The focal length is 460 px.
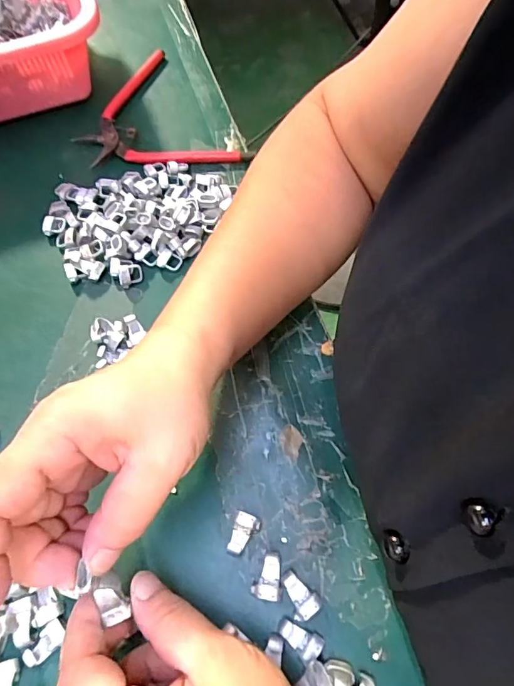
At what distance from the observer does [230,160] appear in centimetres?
37.5

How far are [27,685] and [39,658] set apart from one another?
13mm

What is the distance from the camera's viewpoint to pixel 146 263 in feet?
1.097

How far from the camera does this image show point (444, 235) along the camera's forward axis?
0.168 metres

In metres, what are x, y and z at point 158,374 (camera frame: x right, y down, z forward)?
(-0.044, 0.014, 0.204)

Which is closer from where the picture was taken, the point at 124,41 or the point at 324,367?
the point at 324,367

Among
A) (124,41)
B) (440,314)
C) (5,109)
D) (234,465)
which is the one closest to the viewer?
(440,314)

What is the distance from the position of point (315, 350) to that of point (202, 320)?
0.105 m

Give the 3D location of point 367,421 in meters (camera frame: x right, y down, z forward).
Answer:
(0.045, 0.032, 0.189)

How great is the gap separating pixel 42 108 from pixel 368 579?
0.435 meters

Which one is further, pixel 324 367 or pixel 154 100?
pixel 154 100

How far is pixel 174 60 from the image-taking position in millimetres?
431

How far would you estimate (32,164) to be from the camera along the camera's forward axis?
0.389 m

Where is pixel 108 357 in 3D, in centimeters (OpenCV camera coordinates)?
(-9.8, 0.9, 30.2)

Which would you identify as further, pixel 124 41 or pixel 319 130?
pixel 124 41

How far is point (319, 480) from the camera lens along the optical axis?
0.882 ft

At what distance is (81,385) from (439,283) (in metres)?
0.145

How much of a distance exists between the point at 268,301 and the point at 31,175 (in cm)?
25.7

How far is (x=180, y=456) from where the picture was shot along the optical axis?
19.6 cm

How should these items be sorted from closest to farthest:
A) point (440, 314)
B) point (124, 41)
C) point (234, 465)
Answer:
1. point (440, 314)
2. point (234, 465)
3. point (124, 41)

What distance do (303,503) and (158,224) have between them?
22.2 cm

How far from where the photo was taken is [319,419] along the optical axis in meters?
0.285

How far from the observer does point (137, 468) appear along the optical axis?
18.9 centimetres
